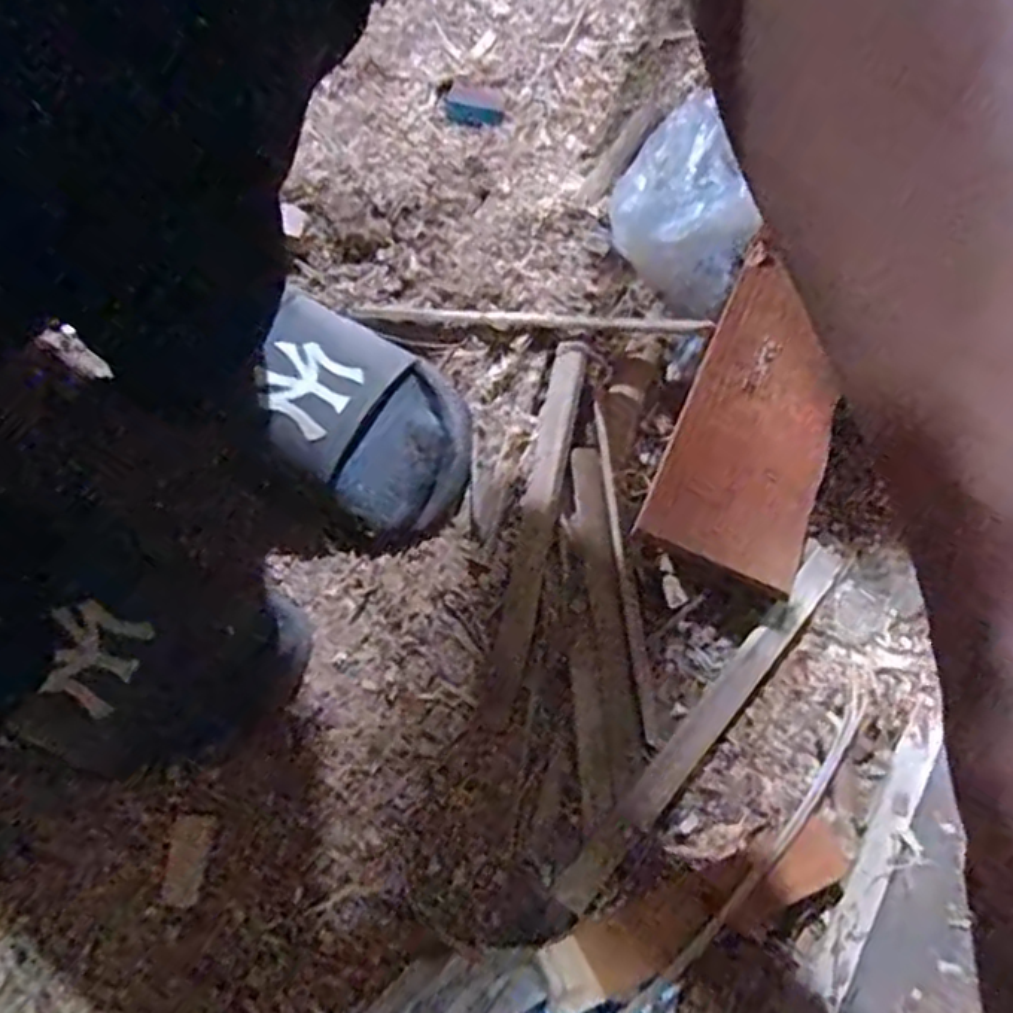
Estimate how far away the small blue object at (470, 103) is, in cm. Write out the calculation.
Edge pixels: (442, 102), (505, 111)
Physical span: about 4.8 cm
Span in the image = sqrt((505 - 442)^2 + (111 - 102)^2) = 64 px
Focal length: about 870 px
Distance from the camera = focal length * physical span / span in the image = 870 * 4.8 / 64 = 65.2 cm
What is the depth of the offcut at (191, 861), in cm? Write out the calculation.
Edge pixels: (196, 813), (178, 909)
Physical span: about 5.0 cm
Span in the image = sqrt((196 - 178)^2 + (909 - 813)^2) = 98 px
Distance from the camera = focal length * physical span / span in the image = 870 * 5.0 / 98 = 44.4 cm
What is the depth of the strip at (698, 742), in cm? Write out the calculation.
Edge pixels: (836, 554), (564, 906)
Physical span: about 23.4 cm
Span in the image = sqrt((836 - 564)^2 + (906 - 554)^2) = 445 px
Distance from the camera = focal length * physical span / span in the image = 870 * 23.4 / 445 = 45.7 cm
